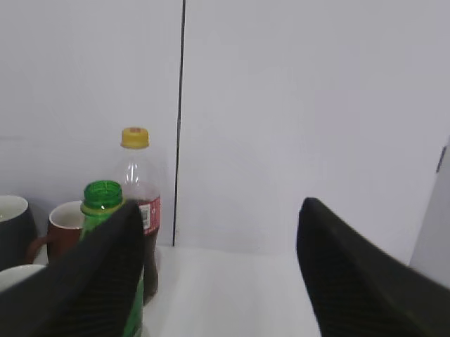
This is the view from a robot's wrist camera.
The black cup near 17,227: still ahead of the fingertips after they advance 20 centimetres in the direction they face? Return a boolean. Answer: True
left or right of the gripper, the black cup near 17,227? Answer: From what I can see, left.
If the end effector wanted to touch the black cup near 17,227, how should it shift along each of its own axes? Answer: Go 26.6 centimetres to the left, 20.3 centimetres down and 28.6 centimetres forward.
